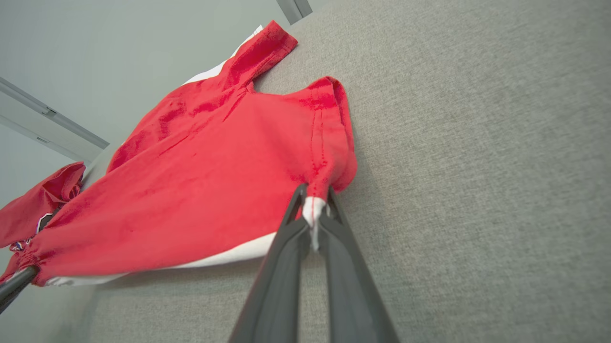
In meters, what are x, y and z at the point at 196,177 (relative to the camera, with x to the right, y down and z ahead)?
(-0.091, 0.006, 0.195)

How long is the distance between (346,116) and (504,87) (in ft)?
0.29

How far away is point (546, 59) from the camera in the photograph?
0.12 m

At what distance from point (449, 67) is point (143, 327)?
293mm

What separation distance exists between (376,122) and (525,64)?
84 millimetres

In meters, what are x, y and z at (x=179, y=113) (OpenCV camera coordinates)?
(-0.155, -0.070, 0.286)

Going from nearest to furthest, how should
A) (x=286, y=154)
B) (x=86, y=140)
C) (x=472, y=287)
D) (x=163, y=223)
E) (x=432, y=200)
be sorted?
(x=472, y=287) → (x=432, y=200) → (x=286, y=154) → (x=163, y=223) → (x=86, y=140)

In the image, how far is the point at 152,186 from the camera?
0.684 feet

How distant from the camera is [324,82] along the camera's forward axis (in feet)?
0.57

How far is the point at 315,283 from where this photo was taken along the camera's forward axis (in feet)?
0.42

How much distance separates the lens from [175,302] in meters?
0.17

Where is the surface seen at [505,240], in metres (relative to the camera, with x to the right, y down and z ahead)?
(0.083, 0.029, 0.096)

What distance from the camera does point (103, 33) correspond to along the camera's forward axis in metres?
0.62

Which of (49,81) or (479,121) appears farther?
(49,81)

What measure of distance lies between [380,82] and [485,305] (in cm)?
14.3

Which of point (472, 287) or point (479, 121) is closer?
point (472, 287)

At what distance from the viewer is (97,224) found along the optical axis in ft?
0.62

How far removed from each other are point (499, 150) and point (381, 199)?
0.198 ft

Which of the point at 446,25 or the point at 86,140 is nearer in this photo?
the point at 446,25

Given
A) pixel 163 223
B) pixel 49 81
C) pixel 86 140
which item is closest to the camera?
pixel 163 223

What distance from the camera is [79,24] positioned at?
0.60 metres

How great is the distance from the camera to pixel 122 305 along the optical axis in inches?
7.97

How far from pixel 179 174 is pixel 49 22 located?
0.80 m
